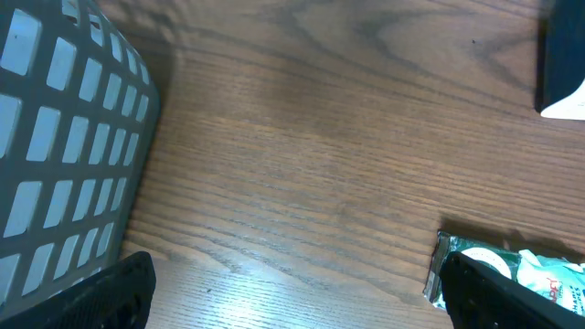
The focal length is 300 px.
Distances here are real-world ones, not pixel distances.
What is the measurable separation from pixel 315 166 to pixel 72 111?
0.188 meters

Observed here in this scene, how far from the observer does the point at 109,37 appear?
0.179 m

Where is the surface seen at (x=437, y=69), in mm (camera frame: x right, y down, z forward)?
(138, -92, 285)

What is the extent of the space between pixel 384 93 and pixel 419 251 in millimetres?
152

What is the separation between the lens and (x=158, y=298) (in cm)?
27.5

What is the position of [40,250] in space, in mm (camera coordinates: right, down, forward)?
(-135, 46, 156)

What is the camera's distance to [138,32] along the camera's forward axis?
0.292 meters

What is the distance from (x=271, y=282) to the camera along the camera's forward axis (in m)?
0.275

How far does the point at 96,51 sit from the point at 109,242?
0.488ft

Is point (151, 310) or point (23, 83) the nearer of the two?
point (23, 83)

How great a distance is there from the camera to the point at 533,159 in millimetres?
278

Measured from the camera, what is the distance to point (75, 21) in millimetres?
151

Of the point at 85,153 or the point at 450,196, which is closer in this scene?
the point at 85,153

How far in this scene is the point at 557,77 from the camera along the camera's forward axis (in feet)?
0.869

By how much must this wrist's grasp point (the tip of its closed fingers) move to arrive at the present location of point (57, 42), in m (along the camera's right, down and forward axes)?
(-0.109, -0.091, 0.041)

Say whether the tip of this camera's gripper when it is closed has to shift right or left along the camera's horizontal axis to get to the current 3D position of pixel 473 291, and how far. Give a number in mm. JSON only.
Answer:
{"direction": "right", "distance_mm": 46}

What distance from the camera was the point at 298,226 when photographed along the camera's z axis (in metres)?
0.278

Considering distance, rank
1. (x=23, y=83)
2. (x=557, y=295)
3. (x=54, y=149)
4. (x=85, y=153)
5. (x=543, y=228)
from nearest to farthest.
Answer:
(x=23, y=83) < (x=54, y=149) < (x=85, y=153) < (x=557, y=295) < (x=543, y=228)

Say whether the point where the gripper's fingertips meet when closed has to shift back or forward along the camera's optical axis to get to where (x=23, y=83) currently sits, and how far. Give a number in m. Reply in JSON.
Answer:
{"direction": "forward", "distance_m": 0.028}

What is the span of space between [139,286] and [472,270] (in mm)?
95

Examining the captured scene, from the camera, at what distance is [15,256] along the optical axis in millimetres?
140

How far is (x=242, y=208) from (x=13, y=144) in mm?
177

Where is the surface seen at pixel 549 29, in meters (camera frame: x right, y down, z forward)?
(0.245, -0.131, 0.283)

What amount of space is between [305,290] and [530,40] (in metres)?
0.323

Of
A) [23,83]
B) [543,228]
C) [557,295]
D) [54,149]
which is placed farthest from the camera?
[543,228]

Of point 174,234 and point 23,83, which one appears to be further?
point 174,234

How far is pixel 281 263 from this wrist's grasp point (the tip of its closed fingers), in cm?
19.0
